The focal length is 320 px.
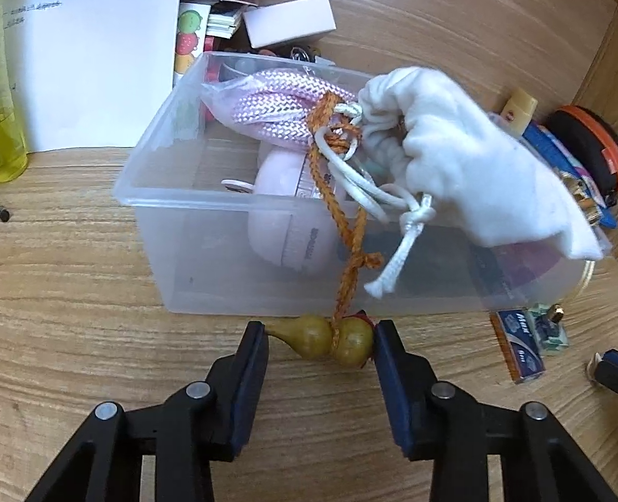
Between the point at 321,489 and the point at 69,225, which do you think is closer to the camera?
the point at 321,489

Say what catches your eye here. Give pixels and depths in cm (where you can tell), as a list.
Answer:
- small yellow-green gourd charm (322, 337): 11.2 cm
- clear plastic box (156, 204)
- white drawstring pouch (468, 157): 7.2 cm

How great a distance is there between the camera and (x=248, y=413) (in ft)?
0.259

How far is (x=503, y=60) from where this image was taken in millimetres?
309

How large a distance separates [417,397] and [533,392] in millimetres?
137

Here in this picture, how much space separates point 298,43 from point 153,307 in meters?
0.238

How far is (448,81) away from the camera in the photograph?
8.2 cm

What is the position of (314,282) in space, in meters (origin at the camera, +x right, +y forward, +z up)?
(0.002, 0.127, -0.013)

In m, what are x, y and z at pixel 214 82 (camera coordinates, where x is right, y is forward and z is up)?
(-0.068, 0.198, 0.119)

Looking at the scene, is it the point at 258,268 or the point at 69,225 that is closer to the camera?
the point at 258,268

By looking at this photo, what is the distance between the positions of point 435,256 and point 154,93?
0.209 m

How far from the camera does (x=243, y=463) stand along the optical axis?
102 mm

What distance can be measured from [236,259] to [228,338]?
48 millimetres

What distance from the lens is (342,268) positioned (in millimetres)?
120

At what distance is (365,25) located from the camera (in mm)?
275

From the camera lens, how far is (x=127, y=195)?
80mm

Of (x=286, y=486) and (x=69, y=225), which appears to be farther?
(x=69, y=225)

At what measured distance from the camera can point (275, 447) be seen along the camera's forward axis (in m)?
0.109
